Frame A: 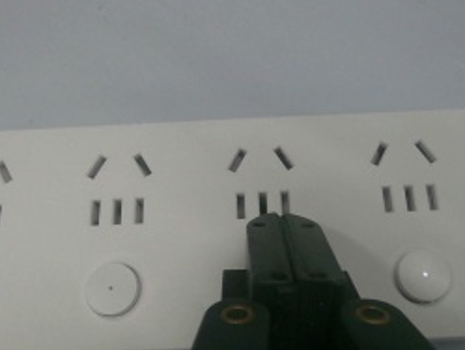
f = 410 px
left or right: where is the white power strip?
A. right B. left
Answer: B
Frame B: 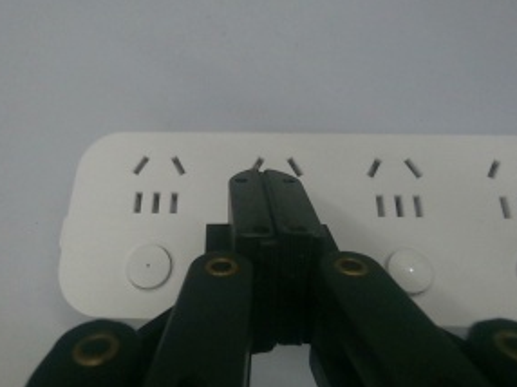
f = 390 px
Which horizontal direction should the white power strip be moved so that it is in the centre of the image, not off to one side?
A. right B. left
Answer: B
